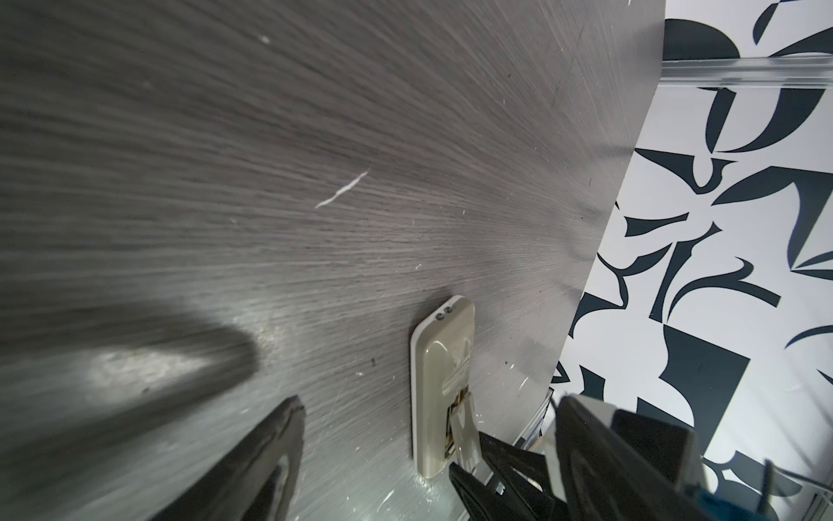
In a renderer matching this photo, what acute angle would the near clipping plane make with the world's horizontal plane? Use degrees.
54 degrees
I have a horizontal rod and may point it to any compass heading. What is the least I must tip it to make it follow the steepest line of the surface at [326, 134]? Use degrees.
0 degrees
